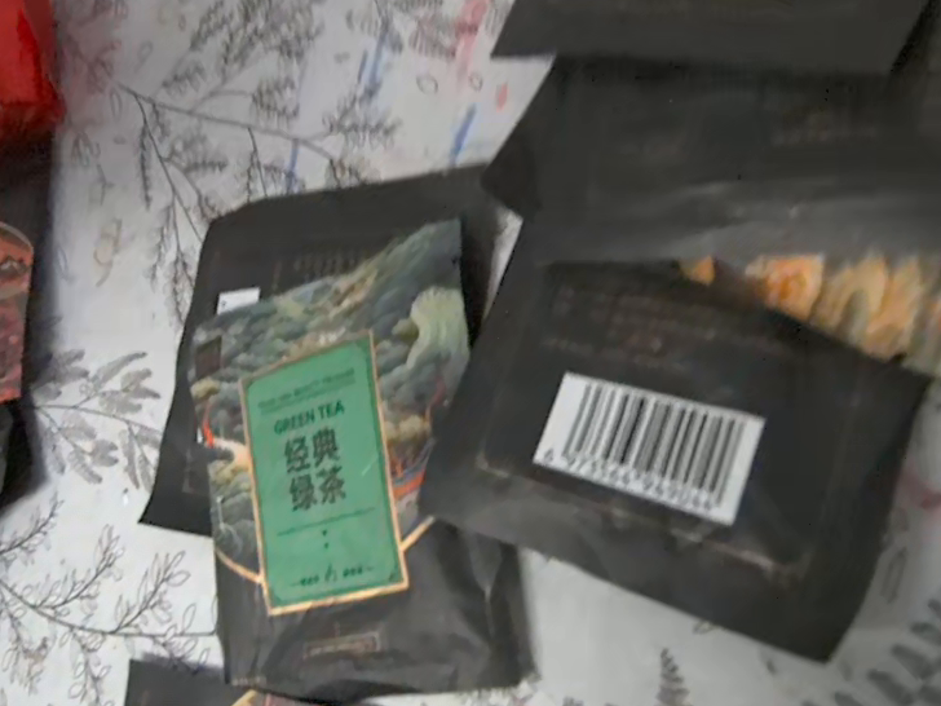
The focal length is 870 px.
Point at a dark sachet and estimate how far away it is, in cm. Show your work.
Pixel: (365, 601)
Edge pixels: (316, 280), (383, 693)
Apparent size = √((383 - 316)² + (693 - 280)²) = 418 px
True size ≈ 8.6 cm
Distance = focal length · true size / apparent size = 870 · 8.6 / 418 = 17.9 cm
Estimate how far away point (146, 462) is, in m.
0.234
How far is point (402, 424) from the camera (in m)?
0.177
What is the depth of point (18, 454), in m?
0.267
